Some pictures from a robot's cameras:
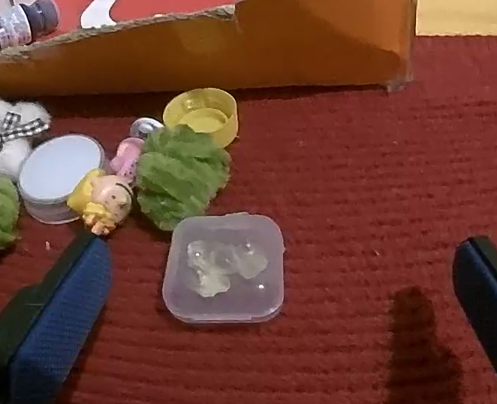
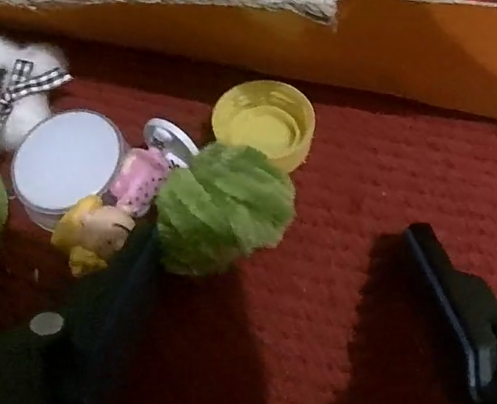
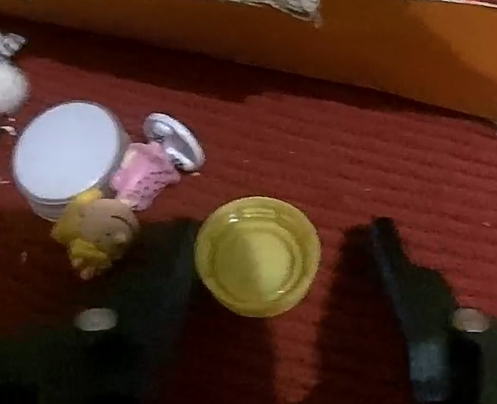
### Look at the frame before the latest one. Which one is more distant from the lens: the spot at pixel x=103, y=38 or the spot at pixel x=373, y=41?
the spot at pixel x=103, y=38

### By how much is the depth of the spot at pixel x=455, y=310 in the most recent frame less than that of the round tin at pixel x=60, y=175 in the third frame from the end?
8.5 cm

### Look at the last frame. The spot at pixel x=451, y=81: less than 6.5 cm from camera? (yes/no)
no

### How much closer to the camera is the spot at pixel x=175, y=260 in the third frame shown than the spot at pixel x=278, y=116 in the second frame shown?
3.8 cm

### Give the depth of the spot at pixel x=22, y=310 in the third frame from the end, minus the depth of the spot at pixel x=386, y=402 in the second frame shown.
-2.3 cm

